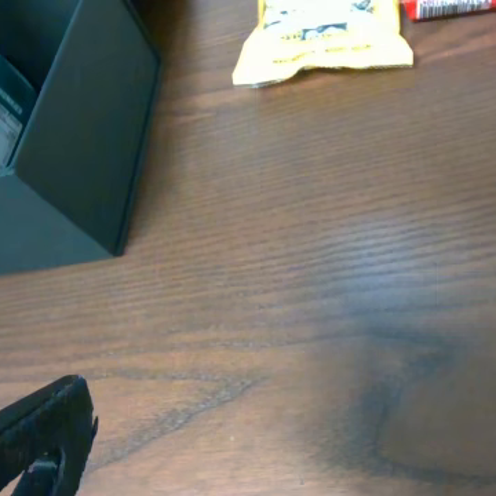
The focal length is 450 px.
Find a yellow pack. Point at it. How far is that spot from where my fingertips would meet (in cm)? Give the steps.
Where the fingertips would meet: pixel (299, 410), depth ~ 9.5 cm
Yellow pack: pixel (314, 33), depth ~ 27.6 cm
Forward = object depth - fingertip depth = 27.6 - 9.5 = 18.1 cm
Right of the fingertips ~ 0.9 cm
Down from the fingertips ~ -16.6 cm
Straight-line distance = sqrt(forward**2 + right**2 + down**2) = sqrt(18.1**2 + 0.9**2 + (-16.6)**2) = 24.6 cm
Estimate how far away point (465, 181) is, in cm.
22.3
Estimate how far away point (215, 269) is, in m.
0.233
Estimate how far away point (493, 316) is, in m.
0.187
